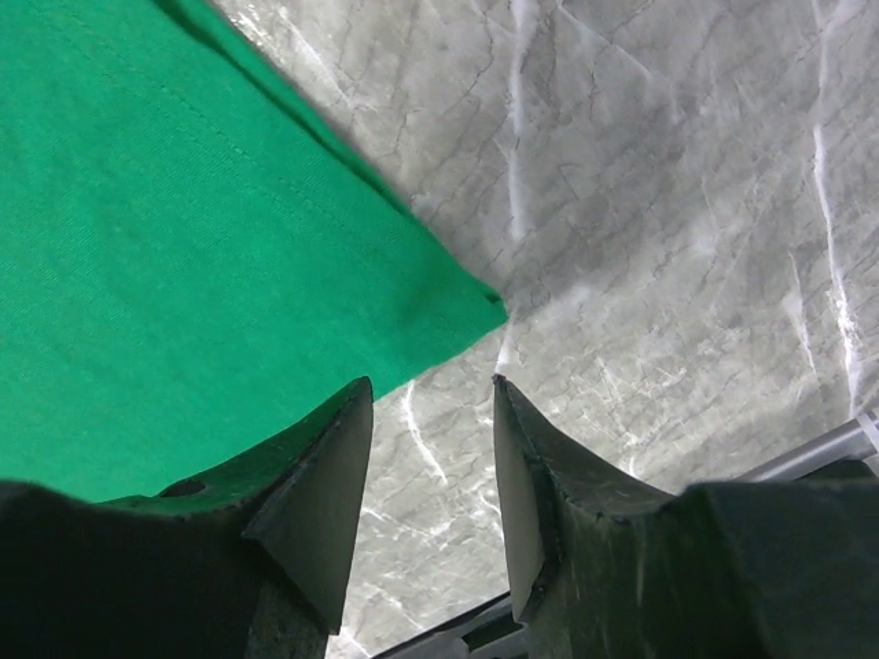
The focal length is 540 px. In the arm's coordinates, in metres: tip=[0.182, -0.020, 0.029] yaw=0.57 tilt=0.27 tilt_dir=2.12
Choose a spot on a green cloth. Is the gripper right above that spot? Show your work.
Green cloth: at (209, 267)
Going straight down, the gripper lands at: (433, 344)
Error right in the picture ≈ -0.062 m
Error up in the picture ≈ 0.028 m
Picture right, in the arm's axes = (cos(yaw), sin(yaw)) = (cos(0.57), sin(0.57)) = (0.842, 0.540)
Picture up, in the arm's axes = (-sin(yaw), cos(yaw)) = (-0.540, 0.842)
Move = error right × picture right + error up × picture up = -0.062 × (0.842, 0.540) + 0.028 × (-0.540, 0.842) = (-0.067, -0.010) m
Goal = tip + move = (0.182, -0.020) + (-0.067, -0.010) = (0.115, -0.030) m
Distance to move = √((-0.067)² + (-0.010)²) = 0.068 m
Lined up (within 0.02 m)? 0.068 ≥ 0.02, so no
